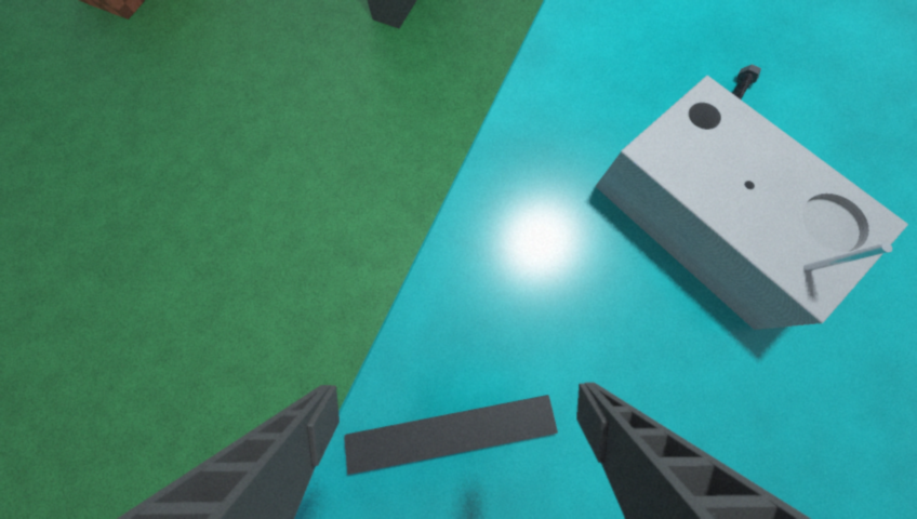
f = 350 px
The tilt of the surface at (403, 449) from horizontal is 0 deg.
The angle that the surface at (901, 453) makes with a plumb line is 90 deg.
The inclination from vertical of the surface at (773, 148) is 90 deg.
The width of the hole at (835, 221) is 0.03 meters.
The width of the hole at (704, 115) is 0.02 meters.
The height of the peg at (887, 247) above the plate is 0.04 meters.
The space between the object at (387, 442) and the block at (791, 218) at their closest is 0.13 meters.
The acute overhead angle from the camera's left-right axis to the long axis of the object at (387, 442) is 10 deg.
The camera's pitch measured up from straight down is 16 deg.
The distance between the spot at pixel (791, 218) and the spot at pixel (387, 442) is 0.26 meters.
